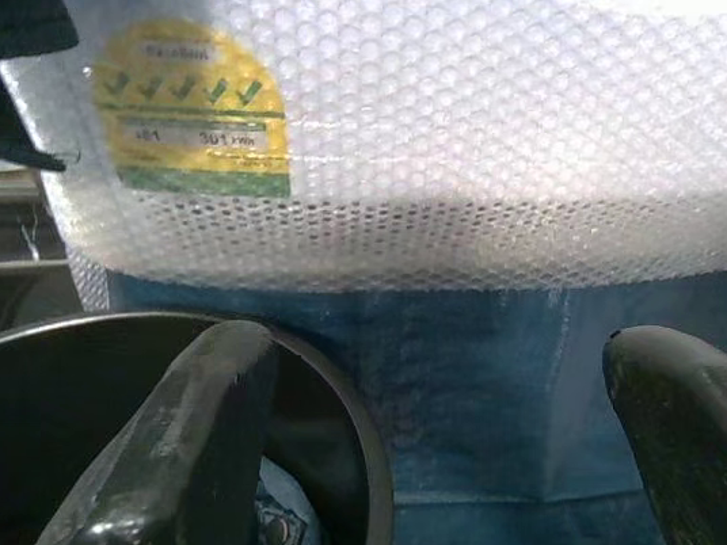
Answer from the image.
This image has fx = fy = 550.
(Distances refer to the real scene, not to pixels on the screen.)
Prompt: The spot at (578, 538) and the spot at (689, 499): distance?
Response: 457 millimetres

Prompt: What's the depth to the spot at (689, 499)?
Response: 71 millimetres

Prompt: Can you tell how much farther the camera is from the spot at (491, 309) than from the spot at (441, 27)?
Response: 123 millimetres

Prompt: Going by depth from the camera, is the spot at (315, 269) the nearer one relative to the spot at (208, 109)?
Response: no

Prompt: How far away from the viewer does the spot at (578, 538) sit?
Response: 455 millimetres

Prompt: Please determine how far apart the spot at (441, 27) and the spot at (315, 269) are.
Response: 150 millimetres

Prompt: Is the camera more than 600 millimetres away from the spot at (517, 357)?
Response: no

